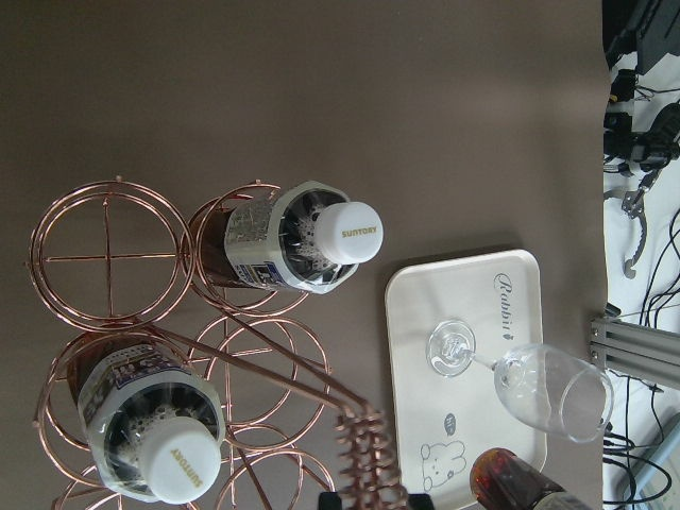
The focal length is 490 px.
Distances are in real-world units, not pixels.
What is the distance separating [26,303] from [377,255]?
1.121 feet

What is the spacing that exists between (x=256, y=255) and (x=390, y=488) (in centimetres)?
15.8

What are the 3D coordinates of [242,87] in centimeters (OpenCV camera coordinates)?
(-9.6, -16.7, 48.5)

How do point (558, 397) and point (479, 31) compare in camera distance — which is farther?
point (479, 31)

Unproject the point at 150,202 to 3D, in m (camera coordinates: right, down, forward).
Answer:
(-0.176, -0.051, 0.457)

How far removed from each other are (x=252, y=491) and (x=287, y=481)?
3.8 cm

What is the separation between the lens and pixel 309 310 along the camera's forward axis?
0.528 meters

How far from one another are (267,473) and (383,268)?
253 mm

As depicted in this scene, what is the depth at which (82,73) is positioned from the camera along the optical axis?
0.430m

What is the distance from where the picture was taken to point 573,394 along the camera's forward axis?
1.386ft

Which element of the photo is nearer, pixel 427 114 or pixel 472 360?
pixel 427 114

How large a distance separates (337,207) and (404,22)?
0.392 meters

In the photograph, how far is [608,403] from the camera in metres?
0.436

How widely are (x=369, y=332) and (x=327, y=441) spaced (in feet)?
0.423

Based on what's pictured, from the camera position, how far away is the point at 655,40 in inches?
27.30

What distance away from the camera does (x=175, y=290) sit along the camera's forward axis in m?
0.472

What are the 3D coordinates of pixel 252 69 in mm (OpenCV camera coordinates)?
(-87, -186, 487)

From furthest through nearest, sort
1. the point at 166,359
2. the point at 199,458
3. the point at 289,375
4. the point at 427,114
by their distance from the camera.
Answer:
the point at 427,114 > the point at 289,375 > the point at 166,359 > the point at 199,458

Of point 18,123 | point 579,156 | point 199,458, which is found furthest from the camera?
point 579,156

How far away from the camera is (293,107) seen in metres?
0.506

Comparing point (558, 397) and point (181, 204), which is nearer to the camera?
point (558, 397)

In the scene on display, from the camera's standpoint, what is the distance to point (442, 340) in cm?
59.3

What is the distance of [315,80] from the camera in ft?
1.684
